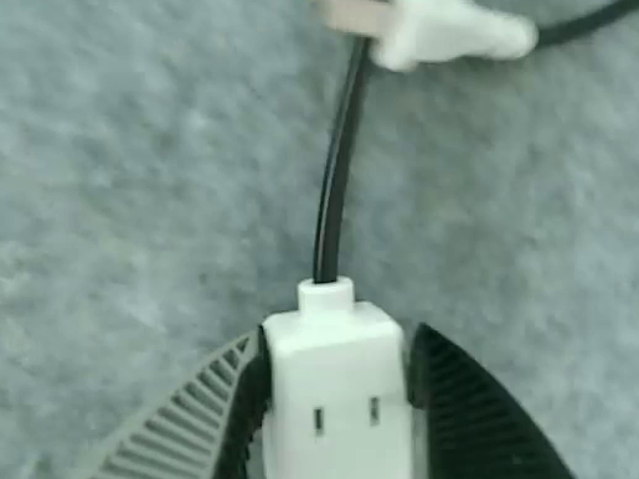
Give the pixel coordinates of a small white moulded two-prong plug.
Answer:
[437, 25]

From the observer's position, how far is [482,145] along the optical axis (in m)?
0.131

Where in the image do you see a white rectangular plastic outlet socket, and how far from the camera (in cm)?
(339, 448), 11.2 cm

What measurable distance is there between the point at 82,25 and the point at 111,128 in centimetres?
1.9

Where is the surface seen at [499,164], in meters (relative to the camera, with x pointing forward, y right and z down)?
(0.133, 0.043, -0.018)

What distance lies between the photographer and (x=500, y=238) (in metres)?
0.137

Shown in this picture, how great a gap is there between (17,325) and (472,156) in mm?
104

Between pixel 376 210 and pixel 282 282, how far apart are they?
1.06 inches

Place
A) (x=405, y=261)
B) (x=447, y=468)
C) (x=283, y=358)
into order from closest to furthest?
1. (x=447, y=468)
2. (x=283, y=358)
3. (x=405, y=261)

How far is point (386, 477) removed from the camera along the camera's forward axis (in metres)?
0.115

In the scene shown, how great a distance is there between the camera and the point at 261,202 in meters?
0.120

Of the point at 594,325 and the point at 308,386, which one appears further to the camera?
the point at 594,325

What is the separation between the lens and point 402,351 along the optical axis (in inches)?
4.46

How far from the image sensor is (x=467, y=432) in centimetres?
8.9

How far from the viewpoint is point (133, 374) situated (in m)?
0.120

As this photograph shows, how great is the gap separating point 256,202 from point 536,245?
71mm

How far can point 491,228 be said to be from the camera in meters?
0.136

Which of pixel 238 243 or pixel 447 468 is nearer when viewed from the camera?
pixel 447 468

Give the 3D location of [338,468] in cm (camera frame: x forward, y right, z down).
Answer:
(11.2, 0.4, 4.6)
